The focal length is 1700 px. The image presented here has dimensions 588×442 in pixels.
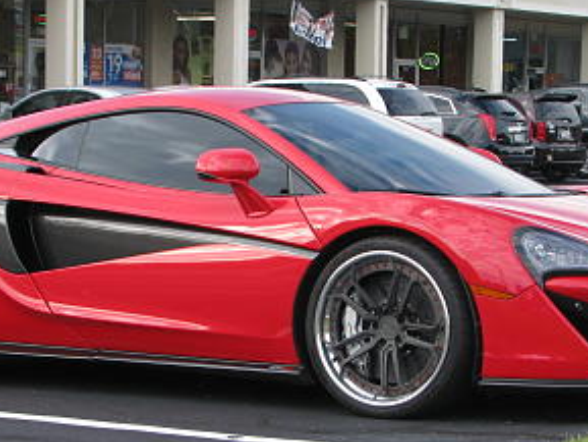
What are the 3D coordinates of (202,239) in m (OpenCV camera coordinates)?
(-0.39, 0.08, 7.26)

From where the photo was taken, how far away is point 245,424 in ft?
22.4

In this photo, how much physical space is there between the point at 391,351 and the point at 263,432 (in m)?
0.65

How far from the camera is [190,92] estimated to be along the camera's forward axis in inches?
312

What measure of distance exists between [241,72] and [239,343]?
95.7 feet

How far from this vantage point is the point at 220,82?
36.0 meters

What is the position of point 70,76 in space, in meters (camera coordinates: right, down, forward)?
(-4.27, -2.75, 32.59)

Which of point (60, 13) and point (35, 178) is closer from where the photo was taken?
point (35, 178)

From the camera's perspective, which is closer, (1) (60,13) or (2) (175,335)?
(2) (175,335)

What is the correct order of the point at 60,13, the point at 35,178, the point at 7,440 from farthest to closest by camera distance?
1. the point at 60,13
2. the point at 35,178
3. the point at 7,440

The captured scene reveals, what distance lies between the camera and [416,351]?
691 centimetres

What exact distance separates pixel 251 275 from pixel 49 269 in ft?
3.30

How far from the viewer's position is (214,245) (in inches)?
284

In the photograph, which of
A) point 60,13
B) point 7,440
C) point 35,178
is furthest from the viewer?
point 60,13

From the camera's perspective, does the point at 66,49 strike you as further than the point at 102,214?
Yes

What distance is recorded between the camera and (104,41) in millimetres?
37036

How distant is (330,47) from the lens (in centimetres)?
3967

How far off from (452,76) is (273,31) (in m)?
7.02

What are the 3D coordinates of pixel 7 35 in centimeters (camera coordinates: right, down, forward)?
(-583, -376, 3478)

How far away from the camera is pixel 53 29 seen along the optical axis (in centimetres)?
3263

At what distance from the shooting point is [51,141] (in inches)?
309

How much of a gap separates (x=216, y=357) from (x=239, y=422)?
0.44m

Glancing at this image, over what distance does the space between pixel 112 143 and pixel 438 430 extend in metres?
2.11
